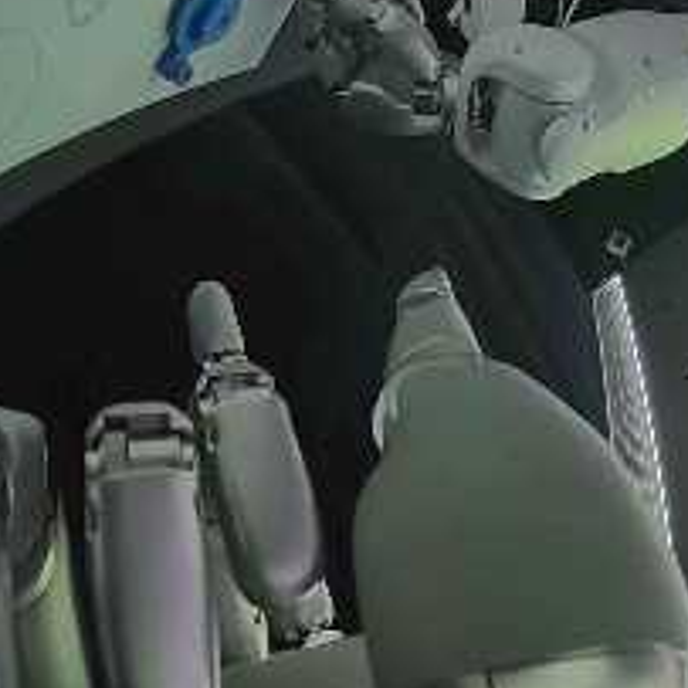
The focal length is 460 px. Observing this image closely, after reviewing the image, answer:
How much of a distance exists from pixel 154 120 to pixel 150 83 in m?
0.062

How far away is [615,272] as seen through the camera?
266.9cm

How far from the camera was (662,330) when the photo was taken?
202.8cm

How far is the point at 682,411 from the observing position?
5.272 ft

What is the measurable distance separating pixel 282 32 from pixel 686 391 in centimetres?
201.5

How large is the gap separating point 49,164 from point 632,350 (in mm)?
2531

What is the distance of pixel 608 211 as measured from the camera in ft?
8.455

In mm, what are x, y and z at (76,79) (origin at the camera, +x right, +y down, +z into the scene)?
(-153, -124, 221)

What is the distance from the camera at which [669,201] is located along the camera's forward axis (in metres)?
2.419

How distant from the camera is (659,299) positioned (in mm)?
2190

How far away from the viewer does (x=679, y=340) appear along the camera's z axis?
1873mm

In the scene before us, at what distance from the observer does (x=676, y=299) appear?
81.44 inches

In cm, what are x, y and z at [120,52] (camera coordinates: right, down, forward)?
(-13.5, -14.4, 23.9)

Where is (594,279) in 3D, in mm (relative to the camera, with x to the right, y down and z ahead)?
(1642, -355, 2726)

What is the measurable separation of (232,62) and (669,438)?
6.391 ft

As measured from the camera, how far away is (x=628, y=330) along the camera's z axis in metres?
2.262
